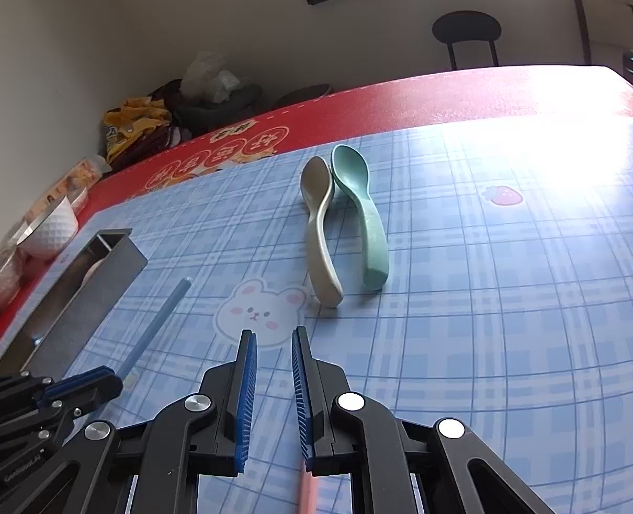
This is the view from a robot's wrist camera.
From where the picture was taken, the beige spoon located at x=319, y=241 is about 7.8 in away.
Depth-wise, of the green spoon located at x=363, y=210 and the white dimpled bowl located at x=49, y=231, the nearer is the green spoon.
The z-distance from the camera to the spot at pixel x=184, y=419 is 2.7 in.
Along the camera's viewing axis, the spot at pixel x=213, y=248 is 10.8 in out.
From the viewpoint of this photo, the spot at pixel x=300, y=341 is 4.2 in away.
